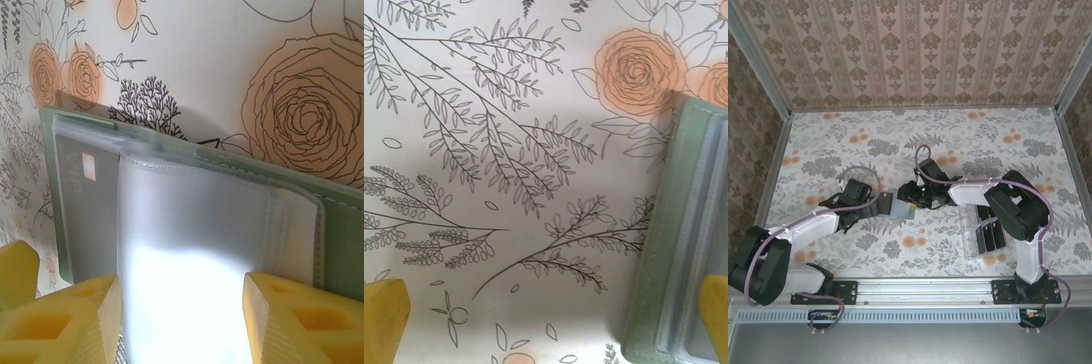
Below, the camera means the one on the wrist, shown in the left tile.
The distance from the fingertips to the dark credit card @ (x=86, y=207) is 0.07 meters.
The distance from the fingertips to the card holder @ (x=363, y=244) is 0.05 meters.
